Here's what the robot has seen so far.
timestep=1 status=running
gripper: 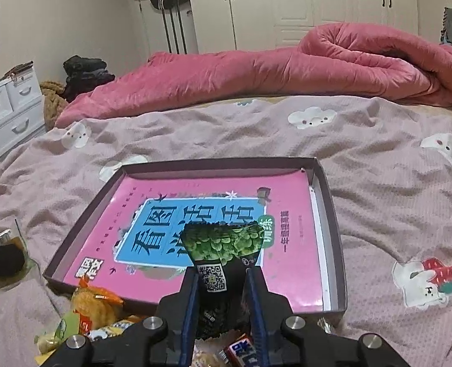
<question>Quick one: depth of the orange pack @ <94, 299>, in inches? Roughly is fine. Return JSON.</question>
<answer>{"estimate_in": 7}</answer>
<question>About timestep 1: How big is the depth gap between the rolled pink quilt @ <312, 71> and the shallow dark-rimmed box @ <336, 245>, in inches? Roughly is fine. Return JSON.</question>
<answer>{"estimate_in": 18}</answer>
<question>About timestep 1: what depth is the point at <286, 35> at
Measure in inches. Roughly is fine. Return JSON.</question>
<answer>{"estimate_in": 86}</answer>
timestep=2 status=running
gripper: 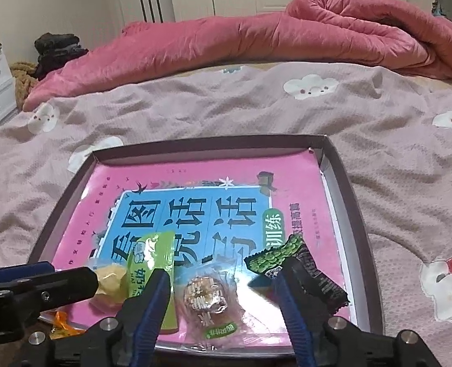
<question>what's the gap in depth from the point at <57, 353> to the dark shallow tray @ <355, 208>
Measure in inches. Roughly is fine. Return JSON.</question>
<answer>{"estimate_in": 6}</answer>
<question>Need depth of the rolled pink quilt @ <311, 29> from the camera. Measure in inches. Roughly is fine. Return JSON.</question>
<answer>{"estimate_in": 23}</answer>
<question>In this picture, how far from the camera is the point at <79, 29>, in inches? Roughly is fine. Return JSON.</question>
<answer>{"estimate_in": 80}</answer>
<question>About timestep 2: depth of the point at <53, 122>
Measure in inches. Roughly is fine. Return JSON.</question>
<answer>{"estimate_in": 18}</answer>
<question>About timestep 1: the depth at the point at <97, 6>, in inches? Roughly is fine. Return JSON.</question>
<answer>{"estimate_in": 81}</answer>
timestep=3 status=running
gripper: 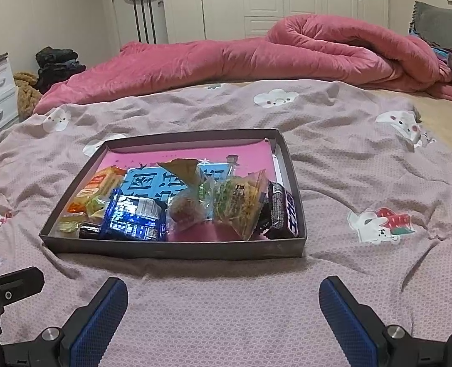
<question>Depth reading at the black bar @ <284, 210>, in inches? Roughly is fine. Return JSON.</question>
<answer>{"estimate_in": 10}</answer>
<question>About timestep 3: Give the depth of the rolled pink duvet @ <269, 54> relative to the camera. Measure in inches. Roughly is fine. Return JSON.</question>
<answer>{"estimate_in": 29}</answer>
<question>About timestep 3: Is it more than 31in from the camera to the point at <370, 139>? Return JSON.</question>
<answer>{"estimate": false}</answer>
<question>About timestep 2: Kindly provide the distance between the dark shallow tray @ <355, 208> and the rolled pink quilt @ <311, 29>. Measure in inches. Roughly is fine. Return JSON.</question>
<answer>{"estimate_in": 23}</answer>
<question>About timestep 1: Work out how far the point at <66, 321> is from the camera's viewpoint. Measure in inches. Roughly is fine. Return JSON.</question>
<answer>{"estimate_in": 6}</answer>
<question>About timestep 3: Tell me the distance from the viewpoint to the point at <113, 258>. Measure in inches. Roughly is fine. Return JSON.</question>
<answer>{"estimate_in": 10}</answer>
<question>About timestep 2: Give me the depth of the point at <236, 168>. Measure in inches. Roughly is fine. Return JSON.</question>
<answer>{"estimate_in": 11}</answer>
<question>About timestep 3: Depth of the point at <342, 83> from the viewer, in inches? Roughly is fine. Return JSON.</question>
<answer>{"estimate_in": 22}</answer>
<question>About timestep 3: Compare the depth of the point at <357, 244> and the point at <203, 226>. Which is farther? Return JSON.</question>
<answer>{"estimate": "point at <203, 226>"}</answer>
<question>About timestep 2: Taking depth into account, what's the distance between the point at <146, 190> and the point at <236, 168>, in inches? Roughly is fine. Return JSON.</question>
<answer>{"estimate_in": 4}</answer>
